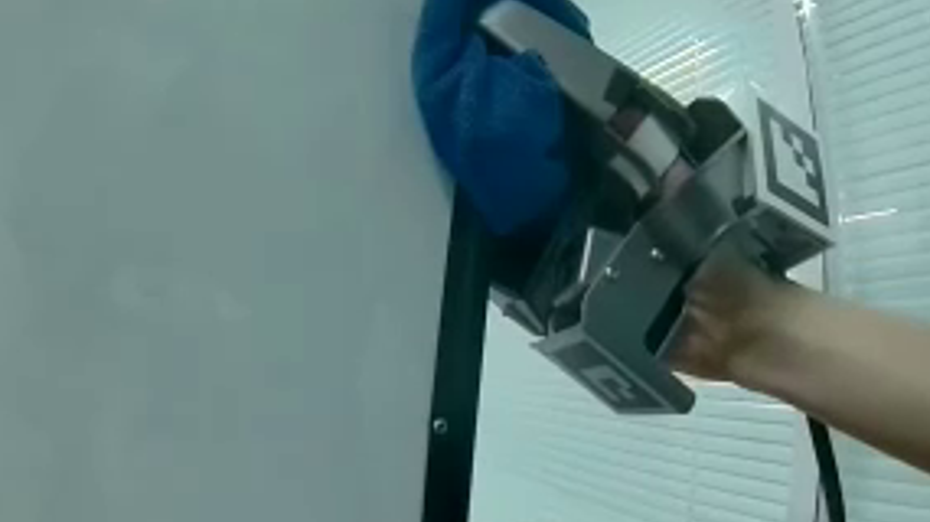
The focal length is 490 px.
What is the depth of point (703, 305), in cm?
22.4
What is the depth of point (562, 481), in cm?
82.9
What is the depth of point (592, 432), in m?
0.787
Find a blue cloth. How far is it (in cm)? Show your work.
Location: (494, 112)
Edges: (414, 85), (563, 105)
Size in the image = √((563 − 414)² + (105 − 85)²) = 150 px
Real size ≈ 5.9 cm
Distance from the camera = focal length × real size ÷ size in the image = 490 × 5.9 ÷ 150 = 19.3 cm
